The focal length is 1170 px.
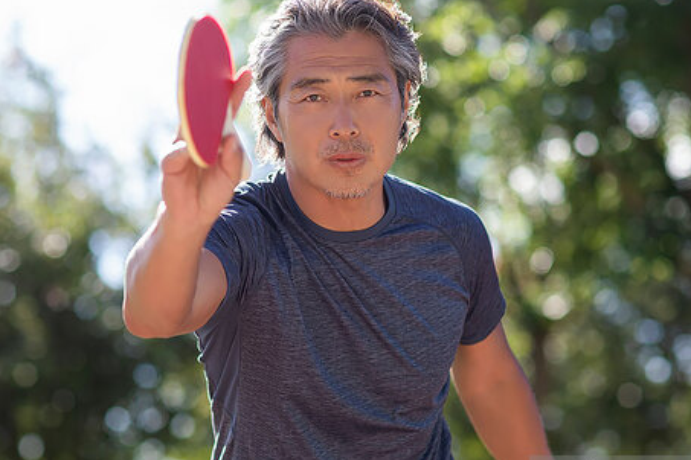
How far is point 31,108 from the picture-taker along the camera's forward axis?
16755 mm

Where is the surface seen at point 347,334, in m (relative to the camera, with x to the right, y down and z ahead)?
(0.00, 0.25, 2.77)

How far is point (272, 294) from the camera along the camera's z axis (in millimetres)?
2710

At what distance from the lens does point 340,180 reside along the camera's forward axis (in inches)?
111

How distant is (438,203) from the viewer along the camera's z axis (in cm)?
313

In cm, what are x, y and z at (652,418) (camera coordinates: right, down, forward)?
(560, 344, 2160)

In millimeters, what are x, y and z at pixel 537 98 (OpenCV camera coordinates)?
(2051, -1408, 12727)

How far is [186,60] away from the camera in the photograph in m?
2.25

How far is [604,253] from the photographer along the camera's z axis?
1505 centimetres

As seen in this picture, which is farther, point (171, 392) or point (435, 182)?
point (171, 392)

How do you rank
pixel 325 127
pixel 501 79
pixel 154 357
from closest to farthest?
1. pixel 325 127
2. pixel 501 79
3. pixel 154 357

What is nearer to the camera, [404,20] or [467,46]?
[404,20]

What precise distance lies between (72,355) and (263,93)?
13496 millimetres

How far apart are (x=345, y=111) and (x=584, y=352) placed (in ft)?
64.4

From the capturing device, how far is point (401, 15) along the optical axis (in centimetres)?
319

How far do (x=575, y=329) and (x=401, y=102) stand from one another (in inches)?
752

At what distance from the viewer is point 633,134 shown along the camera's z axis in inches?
529

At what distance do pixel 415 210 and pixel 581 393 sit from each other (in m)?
19.3

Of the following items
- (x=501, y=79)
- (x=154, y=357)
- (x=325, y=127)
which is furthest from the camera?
(x=154, y=357)

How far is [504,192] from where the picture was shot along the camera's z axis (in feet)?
51.0

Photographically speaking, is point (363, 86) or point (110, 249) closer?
point (363, 86)

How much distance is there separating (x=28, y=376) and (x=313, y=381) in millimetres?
13870

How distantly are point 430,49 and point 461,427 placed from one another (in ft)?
25.6
